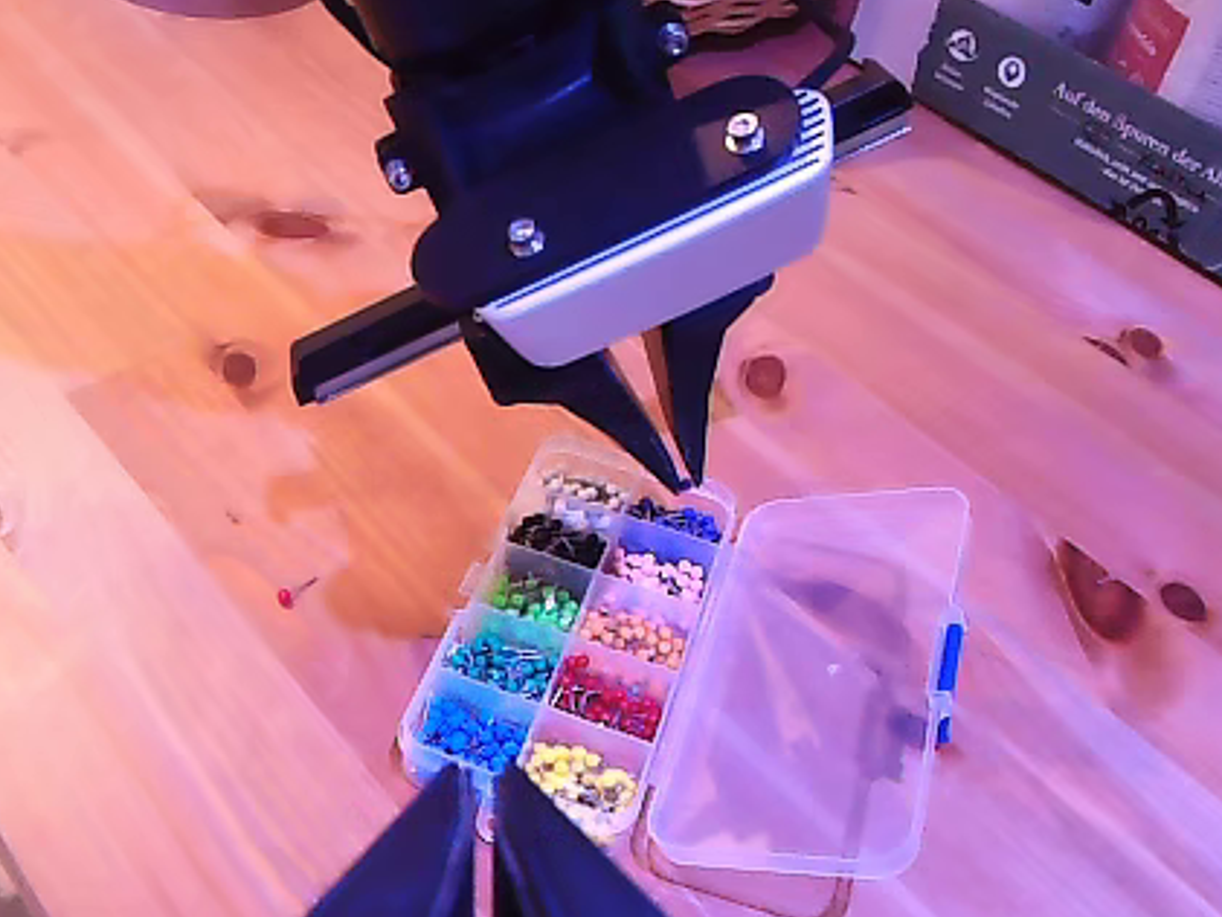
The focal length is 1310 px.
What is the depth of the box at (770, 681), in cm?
34.0
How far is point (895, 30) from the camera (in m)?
0.587
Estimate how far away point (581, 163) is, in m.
0.259
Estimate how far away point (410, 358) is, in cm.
34.9
